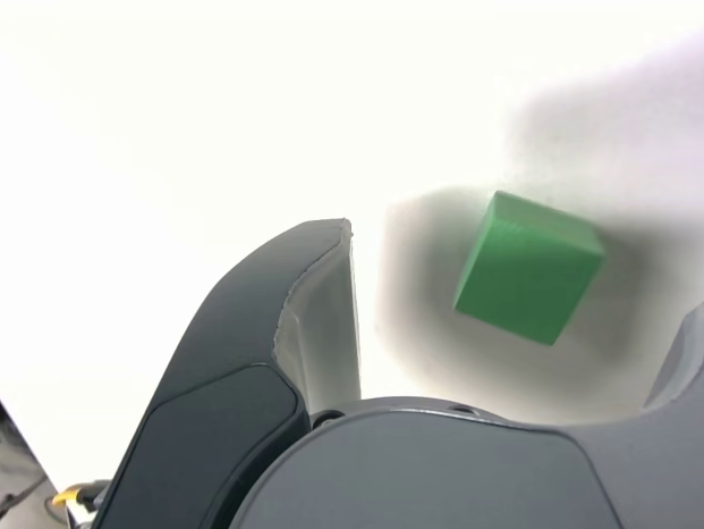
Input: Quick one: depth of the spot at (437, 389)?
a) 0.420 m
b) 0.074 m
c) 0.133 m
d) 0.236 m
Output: d
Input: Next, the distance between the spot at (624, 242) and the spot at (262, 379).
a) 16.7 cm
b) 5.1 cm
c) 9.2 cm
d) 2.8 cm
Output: a
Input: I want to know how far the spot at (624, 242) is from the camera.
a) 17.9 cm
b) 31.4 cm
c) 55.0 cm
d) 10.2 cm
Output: a
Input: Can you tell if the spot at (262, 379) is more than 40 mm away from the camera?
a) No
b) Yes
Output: b
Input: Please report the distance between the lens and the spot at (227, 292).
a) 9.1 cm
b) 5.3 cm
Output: a
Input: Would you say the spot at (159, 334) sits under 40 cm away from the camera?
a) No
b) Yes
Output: b
